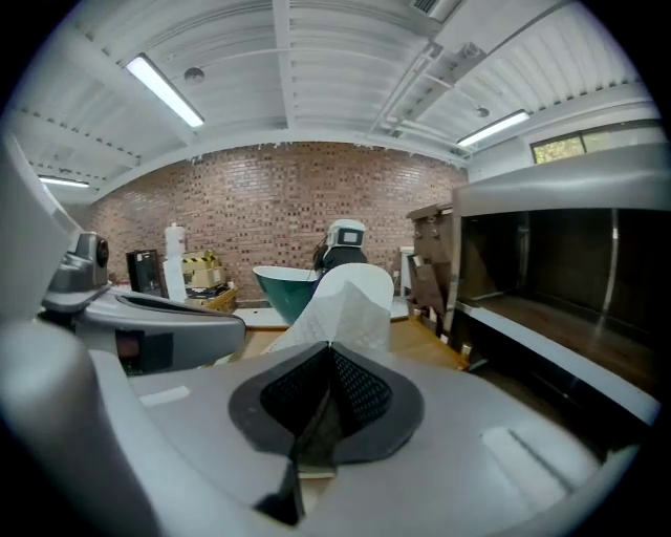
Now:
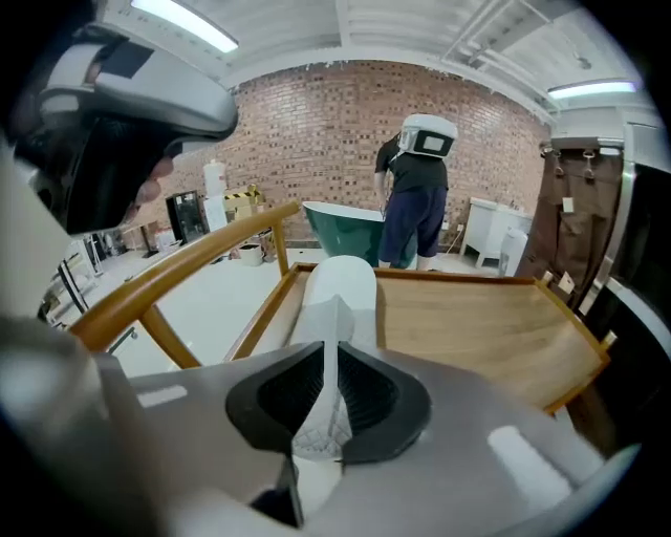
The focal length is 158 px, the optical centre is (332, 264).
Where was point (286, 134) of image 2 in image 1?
[240, 206]
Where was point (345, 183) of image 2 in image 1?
[291, 248]
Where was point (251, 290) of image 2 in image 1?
hidden
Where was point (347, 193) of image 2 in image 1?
[294, 257]
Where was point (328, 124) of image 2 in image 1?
[275, 199]
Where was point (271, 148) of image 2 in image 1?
[226, 217]
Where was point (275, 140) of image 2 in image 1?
[230, 210]
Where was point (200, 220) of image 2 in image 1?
[158, 278]
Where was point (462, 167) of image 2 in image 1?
[389, 224]
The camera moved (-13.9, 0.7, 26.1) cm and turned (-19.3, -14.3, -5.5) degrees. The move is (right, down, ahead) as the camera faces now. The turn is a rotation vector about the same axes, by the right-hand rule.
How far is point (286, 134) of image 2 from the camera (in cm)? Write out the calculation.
In image 1: (240, 206)
Lens distortion: too large to triangulate
Depth by eye ≈ 155.4 cm
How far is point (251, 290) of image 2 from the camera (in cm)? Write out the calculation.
In image 1: hidden, so can't triangulate
Depth by eye ≈ 149.6 cm
